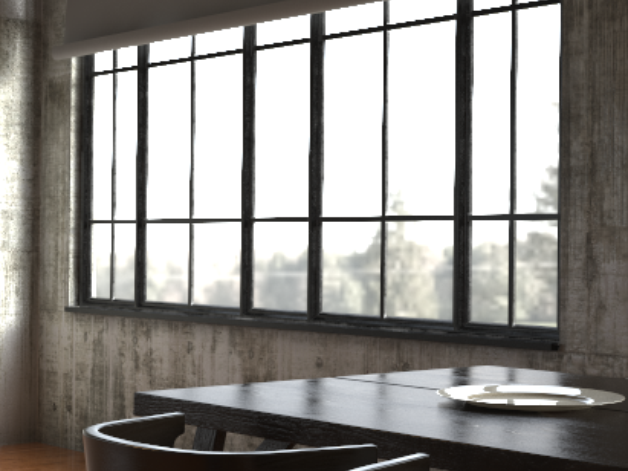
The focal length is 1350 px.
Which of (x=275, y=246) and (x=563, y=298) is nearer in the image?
(x=563, y=298)

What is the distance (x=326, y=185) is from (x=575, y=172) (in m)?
1.81

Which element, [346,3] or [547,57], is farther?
[346,3]

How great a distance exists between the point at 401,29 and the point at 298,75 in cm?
84

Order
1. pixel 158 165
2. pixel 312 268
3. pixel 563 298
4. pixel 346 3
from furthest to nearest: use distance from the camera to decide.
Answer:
pixel 158 165
pixel 312 268
pixel 346 3
pixel 563 298

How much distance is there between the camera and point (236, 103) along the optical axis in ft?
27.3

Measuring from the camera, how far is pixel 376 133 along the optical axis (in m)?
7.42

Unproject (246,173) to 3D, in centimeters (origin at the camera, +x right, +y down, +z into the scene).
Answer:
(-41, -37, 819)

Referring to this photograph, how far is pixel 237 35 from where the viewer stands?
27.3 ft

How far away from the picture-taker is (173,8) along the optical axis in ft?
28.1

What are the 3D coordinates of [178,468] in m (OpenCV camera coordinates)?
(-0.30, 0.51, 2.96)

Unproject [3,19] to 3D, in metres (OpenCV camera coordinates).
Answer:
(-2.21, -1.54, 9.61)

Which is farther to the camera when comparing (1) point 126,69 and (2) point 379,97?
(1) point 126,69

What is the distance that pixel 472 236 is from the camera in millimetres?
6894

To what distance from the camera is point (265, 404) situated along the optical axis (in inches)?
148

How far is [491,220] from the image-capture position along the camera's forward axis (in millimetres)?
6809

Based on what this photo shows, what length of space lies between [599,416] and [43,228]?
679cm

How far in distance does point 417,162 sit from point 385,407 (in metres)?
3.59

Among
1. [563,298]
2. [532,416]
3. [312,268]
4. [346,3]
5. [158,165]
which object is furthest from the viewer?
[158,165]

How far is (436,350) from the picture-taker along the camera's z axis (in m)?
6.93

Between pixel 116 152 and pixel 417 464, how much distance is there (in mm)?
6629

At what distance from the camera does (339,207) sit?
25.0 ft

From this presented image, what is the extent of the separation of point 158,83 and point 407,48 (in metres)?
2.27
